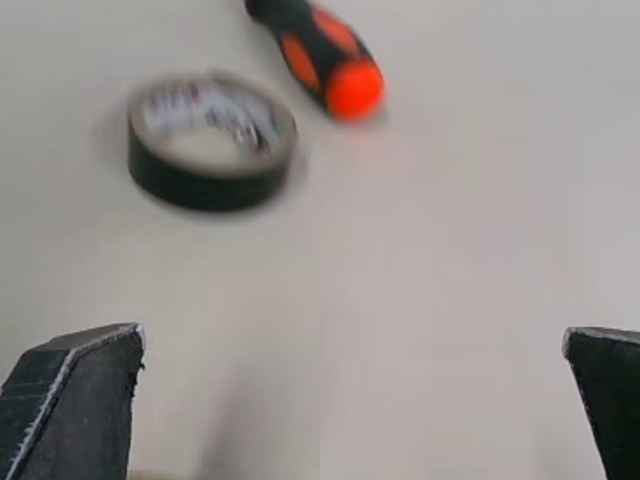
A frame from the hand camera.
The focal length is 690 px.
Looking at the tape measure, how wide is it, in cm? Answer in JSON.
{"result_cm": 4.9}
